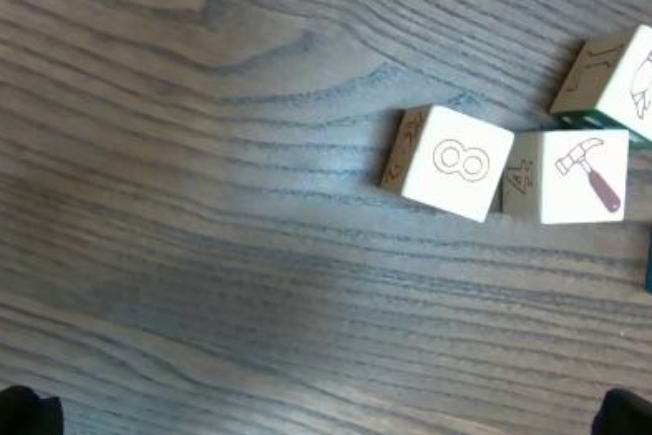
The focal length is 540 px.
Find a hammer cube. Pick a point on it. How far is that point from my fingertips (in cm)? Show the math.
Where the fingertips would meet: pixel (298, 419), depth ≈ 9.5 cm
Hammer cube: pixel (564, 171), depth ≈ 17.3 cm
Ahead = object depth − fingertip depth = 17.3 − 9.5 = 7.8 cm
Right of the fingertips ≈ 8.5 cm
Down from the fingertips ≈ -5.2 cm
Straight-line distance = √(ahead² + right² + down²) = √(7.8² + 8.5² + (-5.2)²) = 12.7 cm
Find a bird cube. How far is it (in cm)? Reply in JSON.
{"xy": [636, 77], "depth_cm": 17.1}
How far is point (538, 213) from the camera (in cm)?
17.5
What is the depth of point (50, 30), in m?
0.178
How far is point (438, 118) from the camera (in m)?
0.165
